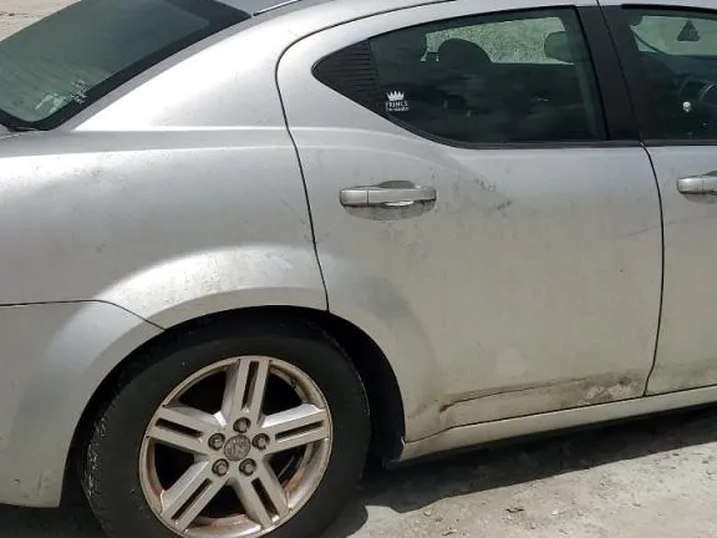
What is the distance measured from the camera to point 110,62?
138 inches

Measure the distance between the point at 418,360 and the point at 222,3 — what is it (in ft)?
3.75

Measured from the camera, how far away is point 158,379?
317cm

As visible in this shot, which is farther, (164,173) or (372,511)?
(372,511)

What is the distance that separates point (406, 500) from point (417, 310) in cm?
76

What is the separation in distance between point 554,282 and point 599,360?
31 centimetres

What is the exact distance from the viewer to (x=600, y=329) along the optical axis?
12.1 feet

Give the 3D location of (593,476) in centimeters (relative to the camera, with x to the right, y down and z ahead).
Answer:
(75, 66, 402)

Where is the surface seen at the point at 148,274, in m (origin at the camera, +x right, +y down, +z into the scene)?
(-0.50, 0.01, 3.12)

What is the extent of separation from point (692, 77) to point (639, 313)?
0.79 metres

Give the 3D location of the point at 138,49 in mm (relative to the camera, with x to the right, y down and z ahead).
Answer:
(-594, -598, 3521)

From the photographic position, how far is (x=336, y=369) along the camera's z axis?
11.0ft

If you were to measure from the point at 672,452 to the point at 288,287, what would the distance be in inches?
64.8

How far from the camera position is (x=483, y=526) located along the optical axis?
3726mm

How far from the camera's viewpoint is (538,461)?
413 cm

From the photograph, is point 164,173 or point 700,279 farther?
point 700,279

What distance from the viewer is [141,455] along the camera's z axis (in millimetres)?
3230

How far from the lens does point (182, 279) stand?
3132mm

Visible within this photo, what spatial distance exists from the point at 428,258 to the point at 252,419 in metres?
0.63

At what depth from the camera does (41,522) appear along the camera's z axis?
3.80 meters

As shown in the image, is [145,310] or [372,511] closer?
[145,310]
